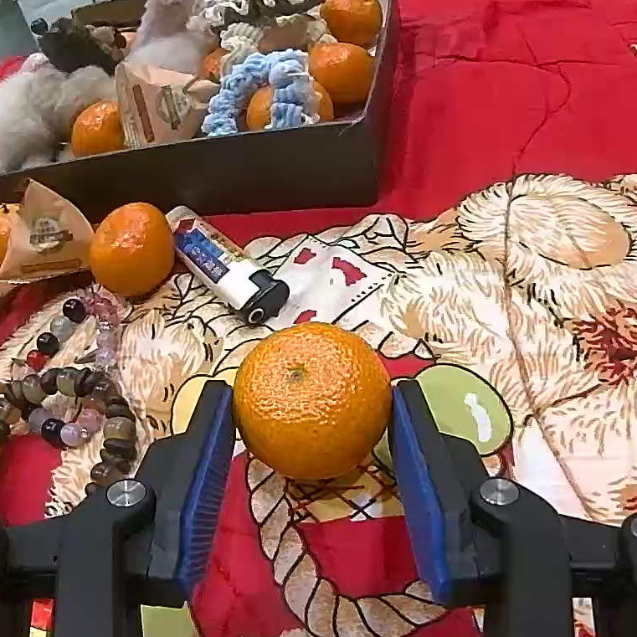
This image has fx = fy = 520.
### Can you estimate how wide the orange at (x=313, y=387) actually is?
Approximately 3.6 centimeters.

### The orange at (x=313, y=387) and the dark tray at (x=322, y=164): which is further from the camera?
The dark tray.

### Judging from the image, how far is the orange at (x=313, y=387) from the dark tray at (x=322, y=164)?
Approximately 11.2 centimeters.

